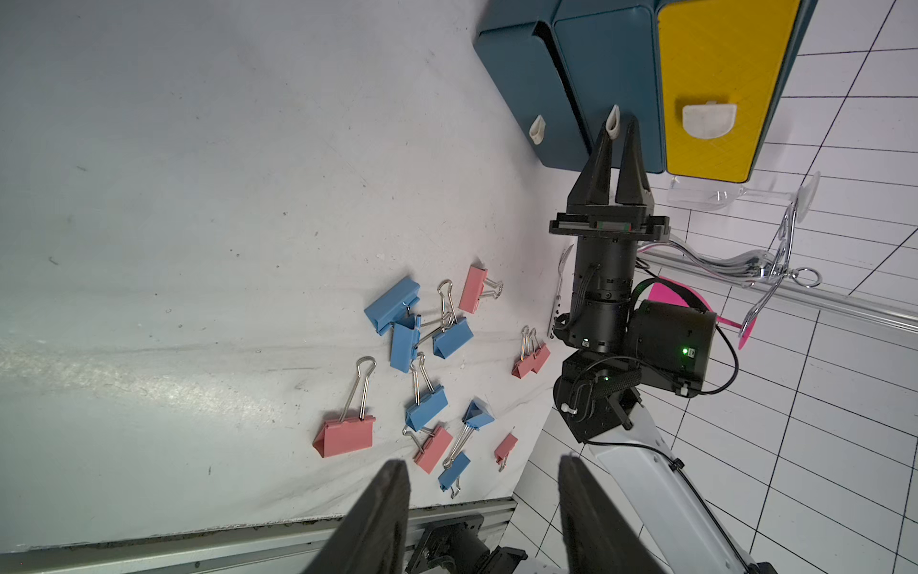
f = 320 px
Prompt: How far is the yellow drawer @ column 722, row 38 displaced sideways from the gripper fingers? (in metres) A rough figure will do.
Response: From here, 0.16 metres to the right.

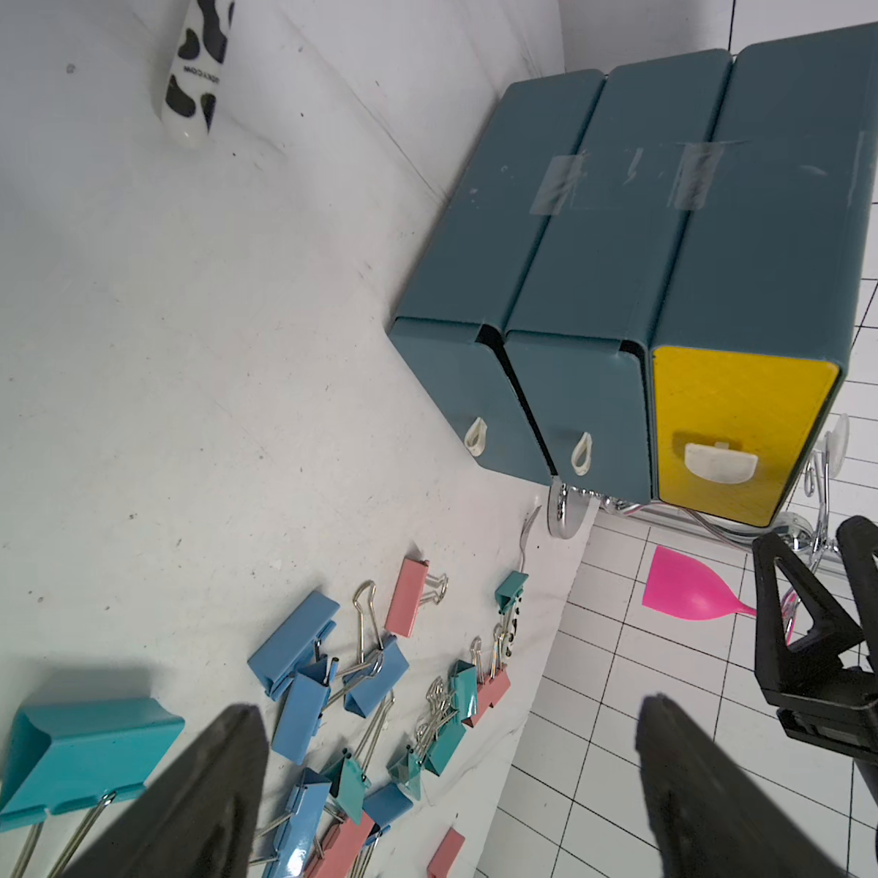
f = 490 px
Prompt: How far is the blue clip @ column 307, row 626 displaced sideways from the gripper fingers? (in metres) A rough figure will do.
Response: From here, 0.07 metres to the left.

